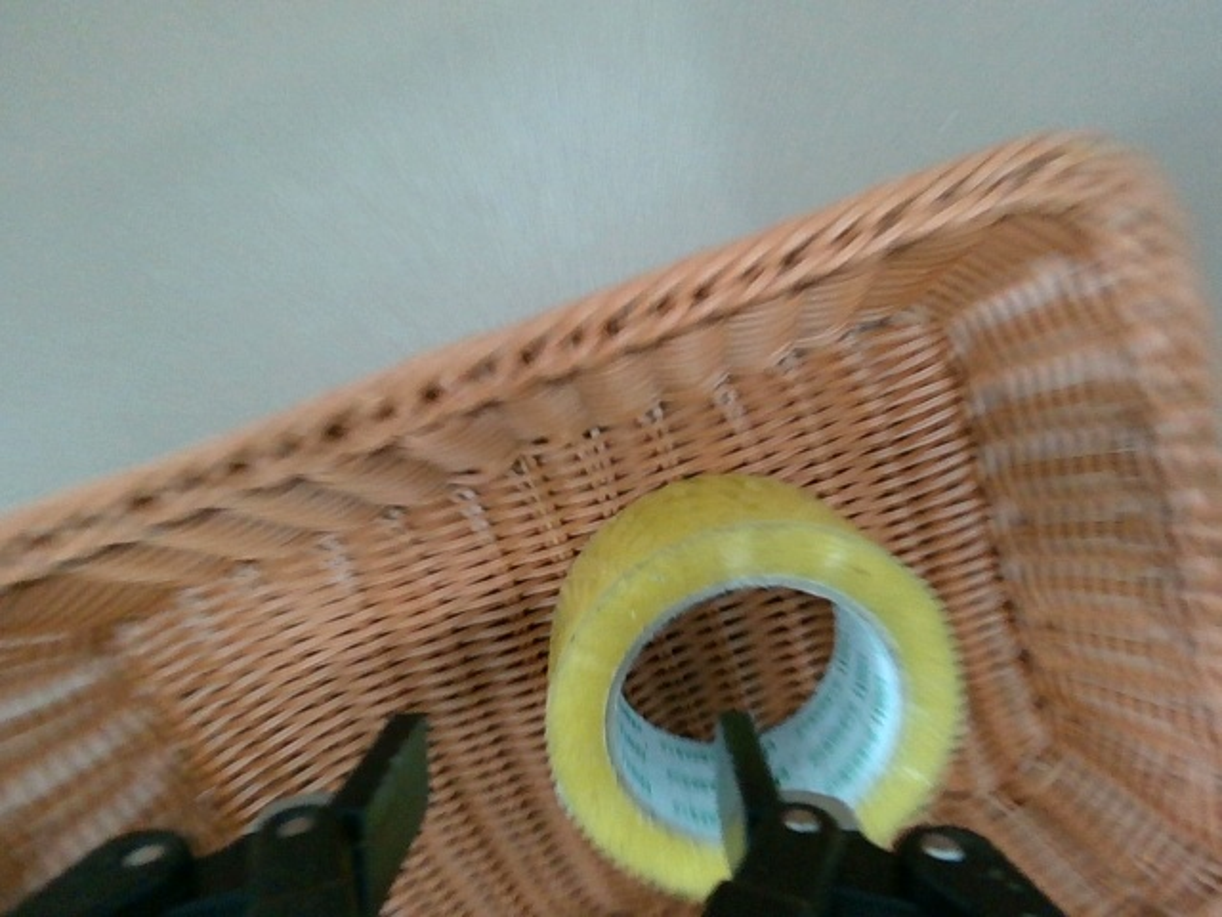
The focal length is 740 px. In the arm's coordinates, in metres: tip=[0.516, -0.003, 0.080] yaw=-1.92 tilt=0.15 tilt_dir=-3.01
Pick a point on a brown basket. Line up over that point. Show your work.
Brown basket: pixel (961, 352)
Going straight down, the gripper lands at: (569, 702)
Offset right in the image ≈ 0.124 m
Offset up in the image ≈ 0.079 m
Image right, in the arm's axes = (cos(yaw), sin(yaw)) = (cos(-1.92), sin(-1.92)) = (-0.342, -0.940)
Image up, in the arm's axes = (-sin(yaw), cos(yaw)) = (0.940, -0.342)
Move = offset right * image right + offset up * image up = 0.124 * (-0.342, -0.940) + 0.079 * (0.940, -0.342) = (0.032, -0.144) m
Target = tip + move = (0.516, -0.003) + (0.032, -0.144) = (0.548, -0.147) m
Length of the move = sqrt(0.032^2 + (-0.144)^2) = 0.148 m
Already lined up (within 0.02 m)? 0.148 >= 0.02, so no
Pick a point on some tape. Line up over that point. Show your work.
Tape: pixel (871, 736)
Going straight down, the gripper lands at: (569, 702)
Offset right in the image ≈ 0.085 m
Offset up in the image ≈ -0.026 m
Image right, in the arm's axes = (cos(yaw), sin(yaw)) = (cos(-1.92), sin(-1.92)) = (-0.342, -0.940)
Image up, in the arm's axes = (-sin(yaw), cos(yaw)) = (0.940, -0.342)
Move = offset right * image right + offset up * image up = 0.085 * (-0.342, -0.940) + (-0.026) * (0.940, -0.342) = (-0.054, -0.071) m
Target = tip + move = (0.516, -0.003) + (-0.054, -0.071) = (0.462, -0.074) m
Length of the move = sqrt((-0.054)^2 + (-0.071)^2) = 0.089 m
Already lined up (within 0.02 m)? 0.089 >= 0.02, so no
